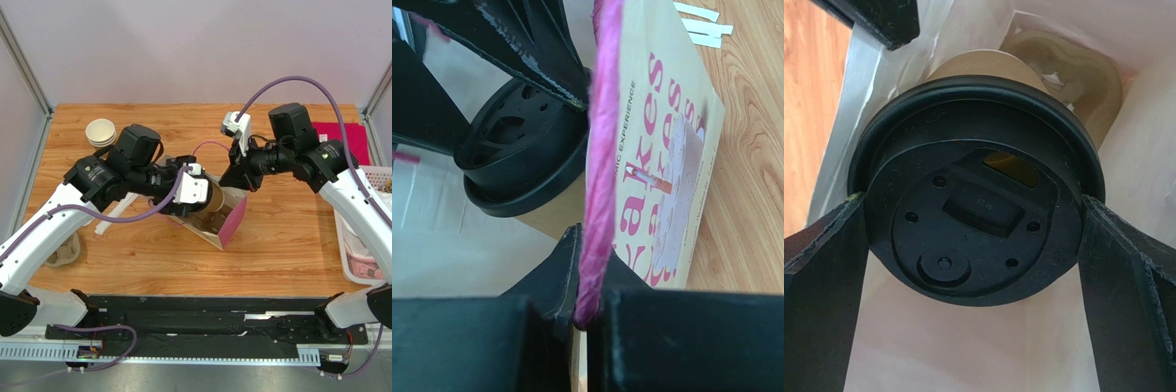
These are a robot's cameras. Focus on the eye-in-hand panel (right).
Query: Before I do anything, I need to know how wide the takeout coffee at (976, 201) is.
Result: 3.2 inches
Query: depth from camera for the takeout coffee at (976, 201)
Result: 5.6 inches
